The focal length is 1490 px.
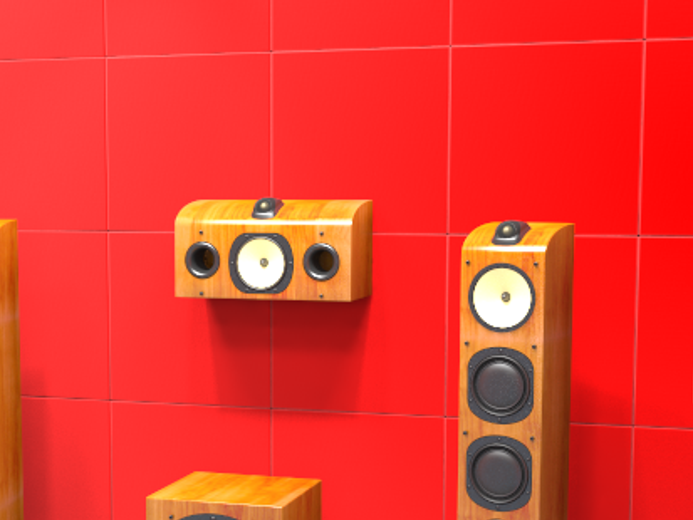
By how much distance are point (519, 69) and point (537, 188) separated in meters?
0.32

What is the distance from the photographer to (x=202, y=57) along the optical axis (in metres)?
4.22

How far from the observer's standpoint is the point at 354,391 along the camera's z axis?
4152 millimetres

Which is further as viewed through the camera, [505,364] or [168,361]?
[168,361]

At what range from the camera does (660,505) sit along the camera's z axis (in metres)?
3.95

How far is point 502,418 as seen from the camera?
3512mm

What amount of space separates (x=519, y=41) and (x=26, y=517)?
79.3 inches

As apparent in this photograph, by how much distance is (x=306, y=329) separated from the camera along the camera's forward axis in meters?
4.18

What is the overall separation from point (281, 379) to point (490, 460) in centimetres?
87

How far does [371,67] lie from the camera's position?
13.4 ft

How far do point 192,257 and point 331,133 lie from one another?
20.4 inches

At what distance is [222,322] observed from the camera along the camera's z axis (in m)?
4.24

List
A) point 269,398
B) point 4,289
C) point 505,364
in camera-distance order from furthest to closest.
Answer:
point 269,398, point 4,289, point 505,364

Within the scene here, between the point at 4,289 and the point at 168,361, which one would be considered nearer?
the point at 4,289

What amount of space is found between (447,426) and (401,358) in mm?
226

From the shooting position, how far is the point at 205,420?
14.0 feet

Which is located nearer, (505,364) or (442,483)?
(505,364)

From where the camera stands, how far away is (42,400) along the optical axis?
4403 millimetres

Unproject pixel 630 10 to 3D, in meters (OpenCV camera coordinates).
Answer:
(0.72, -0.63, 3.92)

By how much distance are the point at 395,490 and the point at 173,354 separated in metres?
0.75

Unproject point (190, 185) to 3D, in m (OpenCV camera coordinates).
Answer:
(-0.45, -0.21, 4.24)

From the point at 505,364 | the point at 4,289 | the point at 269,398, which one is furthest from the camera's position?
the point at 269,398

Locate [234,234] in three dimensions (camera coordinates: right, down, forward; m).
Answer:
(-0.30, -0.07, 3.97)
